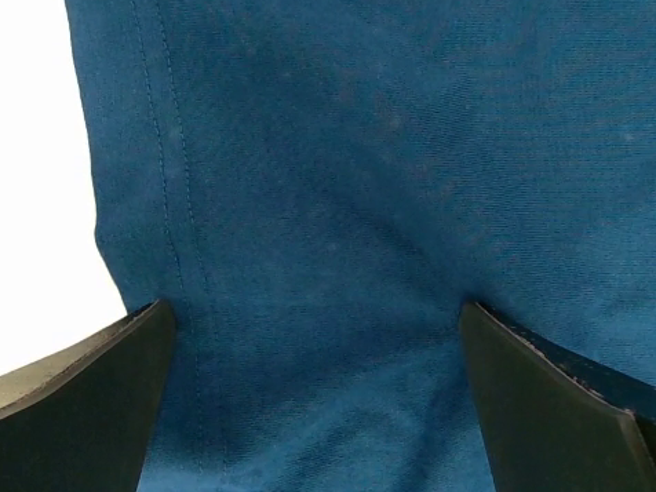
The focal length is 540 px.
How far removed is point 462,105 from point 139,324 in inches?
3.68

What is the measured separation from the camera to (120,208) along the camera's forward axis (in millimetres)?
142

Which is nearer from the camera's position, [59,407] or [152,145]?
[59,407]

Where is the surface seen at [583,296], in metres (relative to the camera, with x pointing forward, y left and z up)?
(0.142, -0.067, -0.013)

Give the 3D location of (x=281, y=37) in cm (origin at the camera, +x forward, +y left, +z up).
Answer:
(13.1, 1.1, 5.0)

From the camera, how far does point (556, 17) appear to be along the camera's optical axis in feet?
0.431

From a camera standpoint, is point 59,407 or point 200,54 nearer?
point 59,407

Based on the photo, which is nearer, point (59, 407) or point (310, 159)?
point (59, 407)

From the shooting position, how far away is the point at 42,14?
0.141 metres

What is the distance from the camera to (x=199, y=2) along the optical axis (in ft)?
0.427

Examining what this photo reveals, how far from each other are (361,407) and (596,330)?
0.066 metres

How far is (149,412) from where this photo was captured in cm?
12.9

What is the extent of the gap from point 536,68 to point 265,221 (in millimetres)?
77

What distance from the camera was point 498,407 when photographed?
118mm

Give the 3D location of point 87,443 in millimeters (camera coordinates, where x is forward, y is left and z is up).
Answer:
(95, 43, -35)

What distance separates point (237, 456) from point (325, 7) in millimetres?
121

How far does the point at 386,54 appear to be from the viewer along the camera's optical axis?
0.132m

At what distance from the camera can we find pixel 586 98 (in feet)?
0.438

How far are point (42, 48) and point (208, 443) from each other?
116 millimetres

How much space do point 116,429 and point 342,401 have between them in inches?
2.48

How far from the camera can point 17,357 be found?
15.8 centimetres
